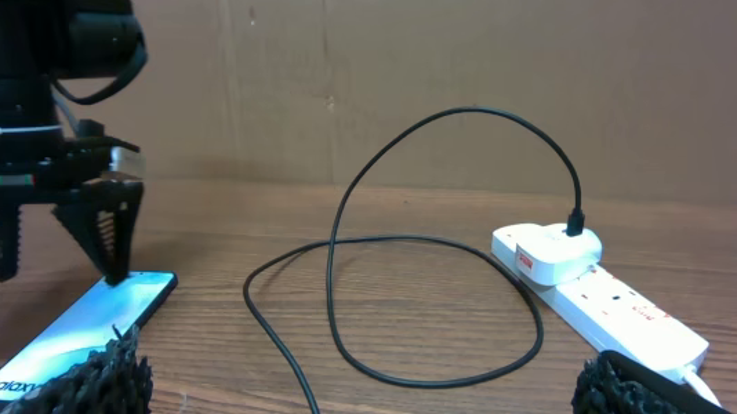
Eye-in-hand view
<question>Please estimate how far pixel (425, 405) lies from pixel (457, 255).
[1] 93 mm [2] 192 mm</question>
<answer>2</answer>
<question>How do pixel (446, 384) and pixel (675, 250) compare, which is closer to the camera?
[1] pixel (675, 250) [2] pixel (446, 384)</question>
<answer>2</answer>
<question>depth of pixel (192, 171)
[1] 328 mm [2] 1446 mm [3] 3037 mm [4] 689 mm</question>
<answer>4</answer>
<question>From the viewpoint of this shot, is pixel (457, 255) under 300 mm away?
[1] No [2] Yes</question>
<answer>1</answer>
<question>Looking at this photo, what's the depth of pixel (609, 203)?
[1] 343 mm [2] 565 mm</question>
<answer>2</answer>
